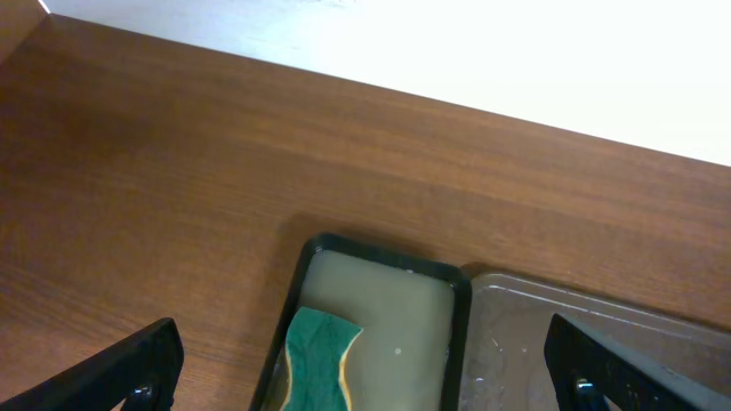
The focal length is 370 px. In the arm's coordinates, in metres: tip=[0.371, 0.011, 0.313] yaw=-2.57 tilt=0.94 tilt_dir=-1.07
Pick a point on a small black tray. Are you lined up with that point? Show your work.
Small black tray: at (326, 241)
Spot straight below the gripper: (336, 380)
Gap right in the image ≈ -0.018 m
Gap up in the image ≈ 0.148 m
Image right, in the arm's axes = (cos(yaw), sin(yaw)) = (cos(-2.57), sin(-2.57)) = (-0.841, -0.541)
Image up, in the arm's axes = (-sin(yaw), cos(yaw)) = (0.541, -0.841)
Move = gap right × image right + gap up × image up = -0.018 × (-0.841, -0.541) + 0.148 × (0.541, -0.841) = (0.095, -0.115) m
Target = tip + move = (0.371, 0.011) + (0.095, -0.115) = (0.466, -0.104) m
Distance to move = √(0.095² + (-0.115)²) = 0.149 m
Lined up (within 0.02 m)? 0.149 ≥ 0.02, so no
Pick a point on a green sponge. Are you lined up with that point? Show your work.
Green sponge: at (321, 335)
Spot straight below the gripper: (336, 380)
Gap right in the image ≈ -0.016 m
Gap up in the image ≈ 0.041 m
Image right, in the arm's axes = (cos(yaw), sin(yaw)) = (cos(-2.57), sin(-2.57)) = (-0.841, -0.541)
Image up, in the arm's axes = (-sin(yaw), cos(yaw)) = (0.541, -0.841)
Move = gap right × image right + gap up × image up = -0.016 × (-0.841, -0.541) + 0.041 × (0.541, -0.841) = (0.036, -0.026) m
Target = tip + move = (0.371, 0.011) + (0.036, -0.026) = (0.407, -0.015) m
Distance to move = √(0.036² + (-0.026)²) = 0.044 m
Lined up (within 0.02 m)? 0.044 ≥ 0.02, so no
